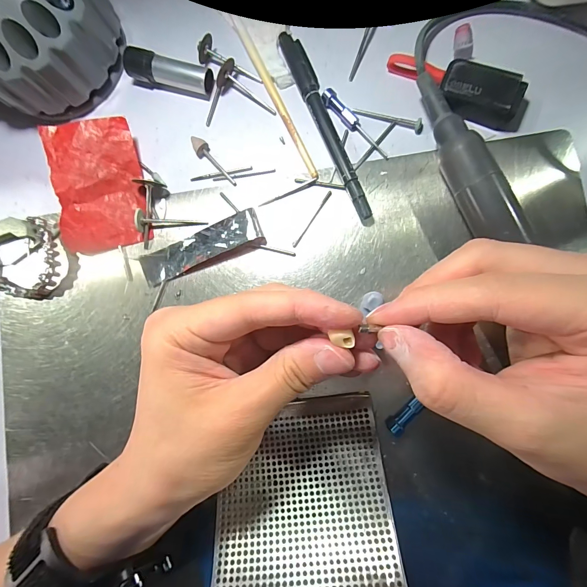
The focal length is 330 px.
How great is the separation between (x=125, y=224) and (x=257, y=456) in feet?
0.58

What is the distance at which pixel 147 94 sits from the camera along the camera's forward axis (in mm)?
242

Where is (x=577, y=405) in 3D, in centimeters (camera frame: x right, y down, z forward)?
(9.4, 3.7, 10.9)

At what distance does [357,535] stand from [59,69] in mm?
326

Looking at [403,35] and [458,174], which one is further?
[403,35]

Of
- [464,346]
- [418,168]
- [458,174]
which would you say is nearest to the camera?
[464,346]

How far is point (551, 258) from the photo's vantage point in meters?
0.12

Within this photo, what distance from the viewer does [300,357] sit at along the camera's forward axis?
0.476 ft

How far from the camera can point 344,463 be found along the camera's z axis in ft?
0.64

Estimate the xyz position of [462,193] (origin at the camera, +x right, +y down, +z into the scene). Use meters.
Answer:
(0.102, -0.061, 0.199)

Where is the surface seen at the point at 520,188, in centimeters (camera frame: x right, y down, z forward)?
(14.7, -6.8, 21.4)

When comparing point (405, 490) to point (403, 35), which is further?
point (403, 35)

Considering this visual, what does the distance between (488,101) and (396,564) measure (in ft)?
0.87

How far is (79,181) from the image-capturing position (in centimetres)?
21.7

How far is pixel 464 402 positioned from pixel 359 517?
0.11 metres

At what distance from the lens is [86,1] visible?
7.92 inches

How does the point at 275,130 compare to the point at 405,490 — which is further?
the point at 275,130

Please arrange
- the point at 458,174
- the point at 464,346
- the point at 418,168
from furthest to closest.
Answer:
the point at 418,168 → the point at 458,174 → the point at 464,346

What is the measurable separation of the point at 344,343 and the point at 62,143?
0.22m

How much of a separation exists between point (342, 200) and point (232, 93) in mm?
113

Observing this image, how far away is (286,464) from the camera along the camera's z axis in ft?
0.65

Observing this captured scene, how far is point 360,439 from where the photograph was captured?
19.9 cm

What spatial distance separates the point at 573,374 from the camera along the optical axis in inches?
4.41
